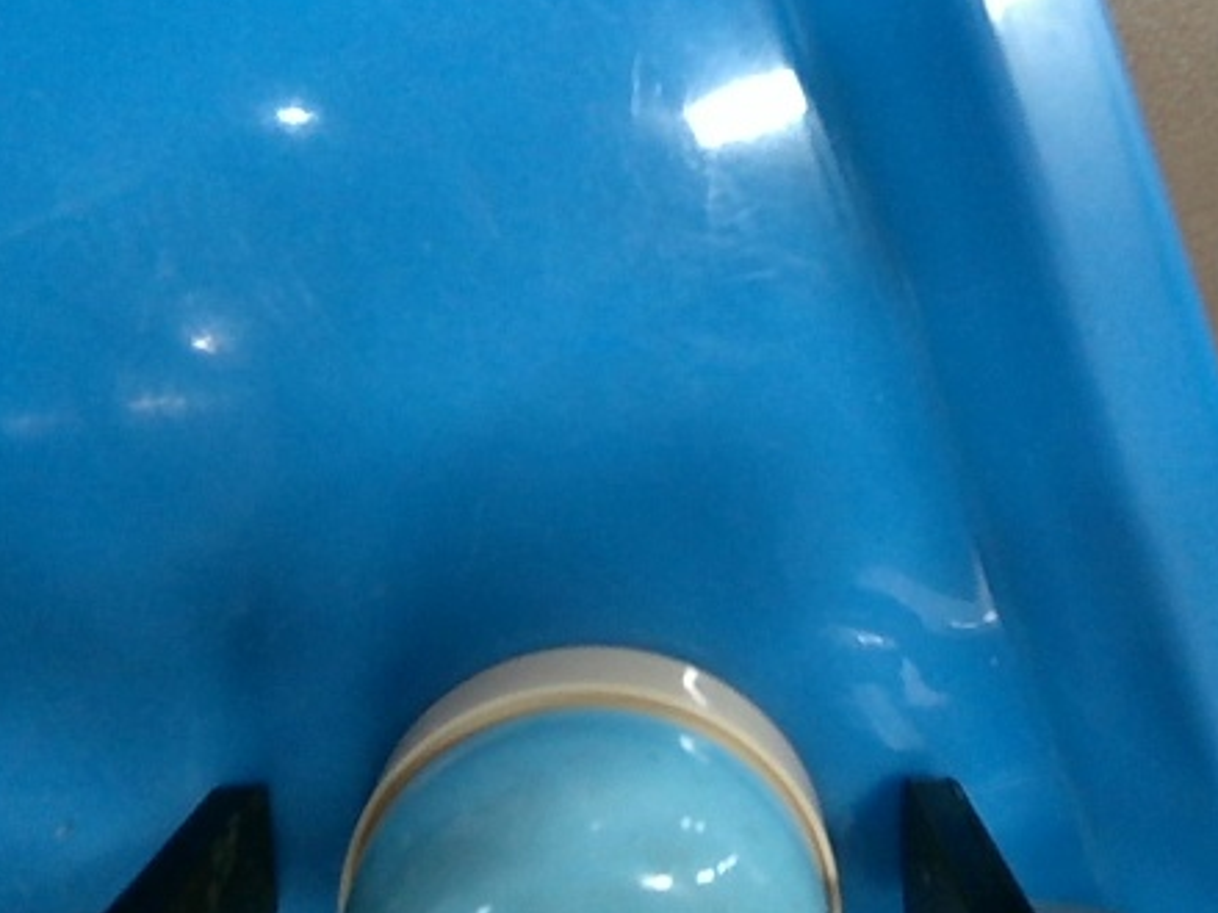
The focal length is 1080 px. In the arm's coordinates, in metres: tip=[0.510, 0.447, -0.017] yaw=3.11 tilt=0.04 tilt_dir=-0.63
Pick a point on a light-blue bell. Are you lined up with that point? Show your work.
Light-blue bell: at (588, 878)
Spot straight below the gripper: (586, 800)
Gap right in the picture ≈ 0.005 m
Gap up in the picture ≈ 0.012 m, ignoring height (the point only appears below the landing spot because of the viewpoint)
Picture right, in the arm's axes = (cos(yaw), sin(yaw)) = (cos(3.11), sin(3.11)) = (-1.000, 0.032)
Picture up, in the arm's axes = (-sin(yaw), cos(yaw)) = (-0.032, -1.000)
Move = gap right * picture right + gap up * picture up = 0.005 * (-1.000, 0.032) + 0.012 * (-0.032, -1.000) = (-0.005, -0.012) m
Target = tip + move = (0.510, 0.447) + (-0.005, -0.012) = (0.505, 0.435) m
Distance to move = sqrt((-0.005)^2 + (-0.012)^2) = 0.013 m
Lined up (within 0.02 m)? 0.013 < 0.02, so yes
